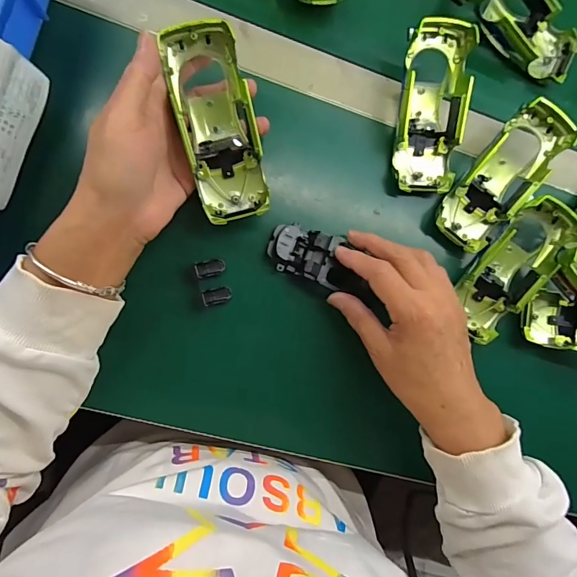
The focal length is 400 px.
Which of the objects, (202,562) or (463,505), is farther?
(463,505)

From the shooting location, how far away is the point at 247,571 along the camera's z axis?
0.688 feet

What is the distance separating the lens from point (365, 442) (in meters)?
0.342

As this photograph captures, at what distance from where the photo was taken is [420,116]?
35.7 centimetres

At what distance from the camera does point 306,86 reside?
0.344 m

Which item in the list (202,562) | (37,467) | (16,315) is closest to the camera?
(202,562)

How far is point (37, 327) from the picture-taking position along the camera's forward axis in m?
0.253

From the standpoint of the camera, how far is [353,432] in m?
0.346

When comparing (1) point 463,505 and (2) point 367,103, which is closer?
(1) point 463,505

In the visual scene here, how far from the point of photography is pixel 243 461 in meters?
0.328

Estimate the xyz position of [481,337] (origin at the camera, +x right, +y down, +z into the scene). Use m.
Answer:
(0.173, 0.044, 0.360)

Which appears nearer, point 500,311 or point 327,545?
point 327,545

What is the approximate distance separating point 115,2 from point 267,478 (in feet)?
1.320

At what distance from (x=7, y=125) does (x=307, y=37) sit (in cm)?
26.6

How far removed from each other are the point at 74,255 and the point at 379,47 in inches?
13.27

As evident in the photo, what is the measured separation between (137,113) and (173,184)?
2.44 inches

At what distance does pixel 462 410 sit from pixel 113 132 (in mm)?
291

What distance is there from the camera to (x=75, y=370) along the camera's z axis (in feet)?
0.894

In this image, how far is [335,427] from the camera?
1.154 ft

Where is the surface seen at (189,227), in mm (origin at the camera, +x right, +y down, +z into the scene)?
(-79, -49, 316)

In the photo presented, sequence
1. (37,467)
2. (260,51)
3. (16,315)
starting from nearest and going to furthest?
(16,315) < (37,467) < (260,51)

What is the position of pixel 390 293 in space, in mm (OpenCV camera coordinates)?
(73, 3, 284)

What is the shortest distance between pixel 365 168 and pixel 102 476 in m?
0.344
